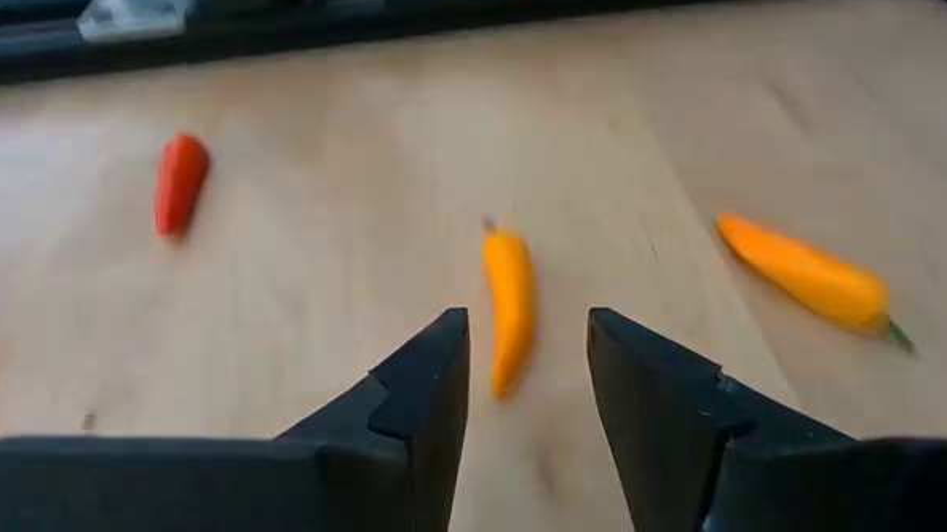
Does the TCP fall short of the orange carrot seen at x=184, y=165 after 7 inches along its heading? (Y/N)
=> N
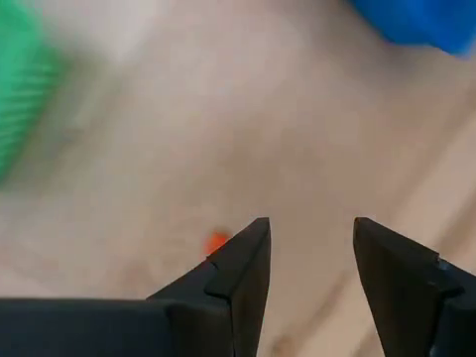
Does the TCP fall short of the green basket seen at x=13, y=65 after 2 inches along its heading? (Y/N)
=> N
